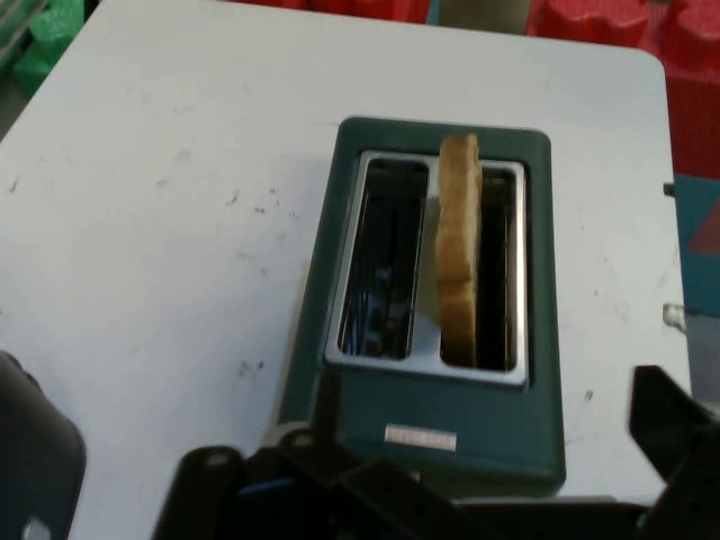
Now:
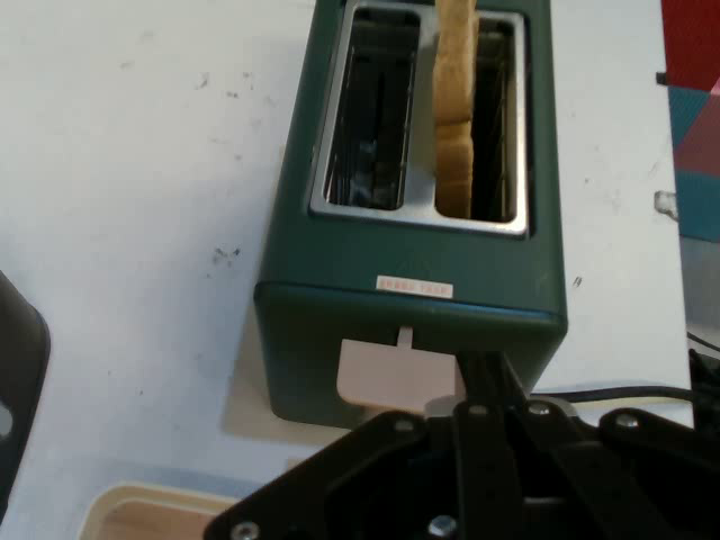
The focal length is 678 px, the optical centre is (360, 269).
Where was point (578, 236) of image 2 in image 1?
[589, 350]
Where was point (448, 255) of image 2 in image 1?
[452, 406]
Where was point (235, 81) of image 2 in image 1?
[263, 197]
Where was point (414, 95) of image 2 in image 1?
[422, 244]
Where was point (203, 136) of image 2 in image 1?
[232, 251]
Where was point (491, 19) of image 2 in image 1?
[493, 168]
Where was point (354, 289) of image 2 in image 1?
[365, 441]
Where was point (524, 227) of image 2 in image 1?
[524, 378]
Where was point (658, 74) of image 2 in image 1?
[666, 185]
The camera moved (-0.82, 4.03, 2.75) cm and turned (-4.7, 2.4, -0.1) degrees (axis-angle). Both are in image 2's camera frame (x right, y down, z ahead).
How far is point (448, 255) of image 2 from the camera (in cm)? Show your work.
Same point in image 1: (452, 406)
Lens distortion: small
Without the rotation = (452, 406) rotated by (4.7, -2.4, 0.1) degrees = (422, 349)
Parallax in y = 349 - 255 = 94 px
Pixels from centre = 349 - 269 = 80 px
Depth = (focal length * move down - pixels from centre * move ahead) / parallax = (678 * 4.03 - 80 * 2.75) / 94 = (2732.34 - 220) / 94 = 2512.34 / 94 = 26.7 cm
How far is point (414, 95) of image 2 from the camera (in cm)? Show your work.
Same point in image 1: (422, 244)
Lens distortion: small
Without the rotation = (422, 244) rotated by (4.7, -2.4, 0.1) degrees = (394, 188)
Parallax in y = 188 - 95 = 93 px
Pixels from centre = 188 - 269 = -81 px
Depth = (focal length * move down - pixels from centre * move ahead) / parallax = (678 * 4.03 - (-81) * 2.75) / 93 = (2732.34 - (-222.75)) / 93 = 2955.09 / 93 = 31.8 cm
